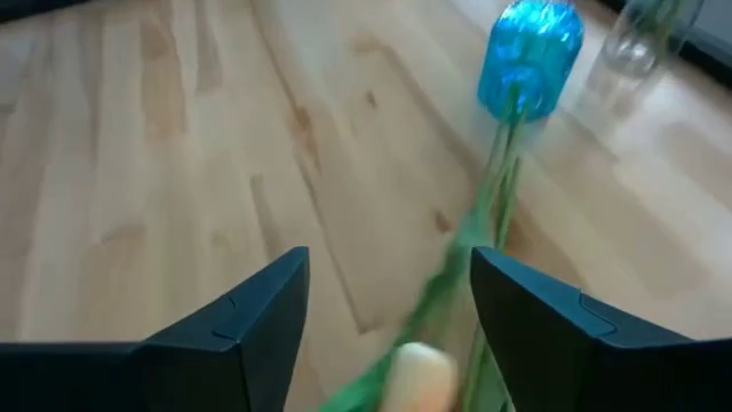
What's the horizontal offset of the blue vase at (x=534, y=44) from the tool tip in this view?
My estimate is 4.5 in right.
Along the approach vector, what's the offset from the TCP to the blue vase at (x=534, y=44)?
7.8 in in the pointing direction.
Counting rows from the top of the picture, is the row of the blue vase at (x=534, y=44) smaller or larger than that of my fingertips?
The row number is smaller for the blue vase at (x=534, y=44).
